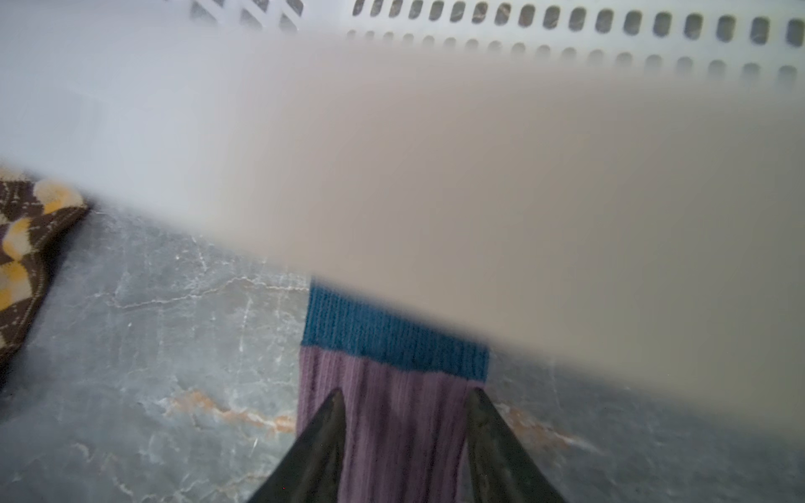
- Report the distance the white perforated basket near 711,39 lies ahead of the fingertips along the gripper's heading. A rough figure will do.
- 6 centimetres
- How far must I translate sideways so my jaws align with the white perforated basket near 711,39? A rough figure will do.
- 11 centimetres to the right
- From the gripper's perspective, how far above or below its aim is the white perforated basket near 711,39? A rough figure will do.
- 10 centimetres up
